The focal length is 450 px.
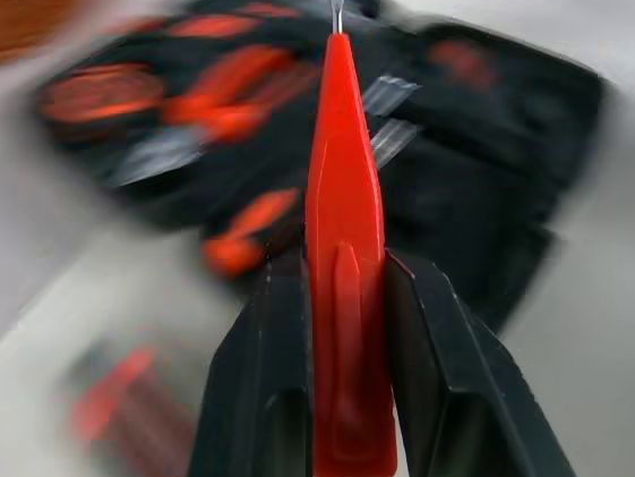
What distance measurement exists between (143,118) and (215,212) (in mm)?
72

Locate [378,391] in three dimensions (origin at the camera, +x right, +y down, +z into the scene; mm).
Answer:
(11, 28, 81)

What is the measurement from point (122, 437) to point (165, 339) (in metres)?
0.040

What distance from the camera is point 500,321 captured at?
17.4cm

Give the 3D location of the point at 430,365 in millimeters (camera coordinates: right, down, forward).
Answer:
(16, 18, 62)

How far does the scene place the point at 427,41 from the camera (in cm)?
28.6

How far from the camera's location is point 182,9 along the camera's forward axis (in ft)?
0.959

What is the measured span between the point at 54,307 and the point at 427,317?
17.8 centimetres

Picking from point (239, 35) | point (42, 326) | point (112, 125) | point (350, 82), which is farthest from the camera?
point (239, 35)

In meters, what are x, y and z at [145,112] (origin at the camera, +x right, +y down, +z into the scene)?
(-0.089, -0.065, 0.229)

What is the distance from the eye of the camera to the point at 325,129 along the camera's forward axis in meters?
0.102

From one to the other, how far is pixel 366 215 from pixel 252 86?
183mm

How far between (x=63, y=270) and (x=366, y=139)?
16.2cm

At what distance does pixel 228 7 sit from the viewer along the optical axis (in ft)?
0.965

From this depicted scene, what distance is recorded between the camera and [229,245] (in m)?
0.188

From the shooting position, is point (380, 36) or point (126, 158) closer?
point (126, 158)

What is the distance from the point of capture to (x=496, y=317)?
0.572 ft

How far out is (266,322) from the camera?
66mm

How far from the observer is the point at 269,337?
0.063m

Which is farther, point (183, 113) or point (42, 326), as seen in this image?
point (183, 113)

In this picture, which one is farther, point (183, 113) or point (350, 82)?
point (183, 113)

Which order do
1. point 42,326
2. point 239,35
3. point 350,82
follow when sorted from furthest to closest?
point 239,35
point 42,326
point 350,82
